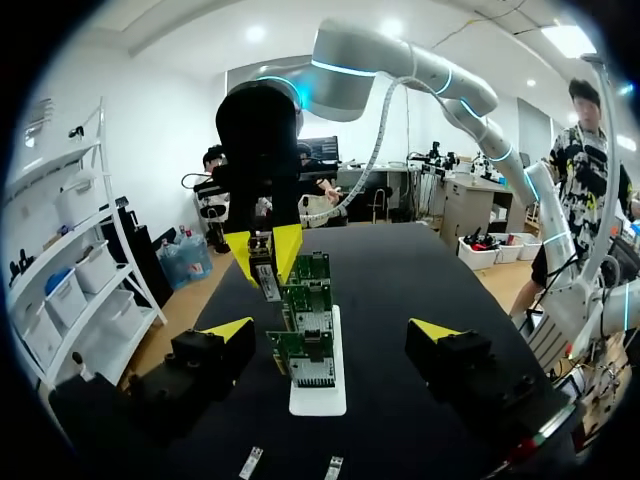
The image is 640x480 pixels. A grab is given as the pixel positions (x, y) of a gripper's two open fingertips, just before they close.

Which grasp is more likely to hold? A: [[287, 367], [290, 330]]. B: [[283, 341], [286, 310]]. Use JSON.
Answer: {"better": "A", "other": "finger_hits_object"}

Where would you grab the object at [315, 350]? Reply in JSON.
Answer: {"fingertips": [[261, 350], [344, 344]]}

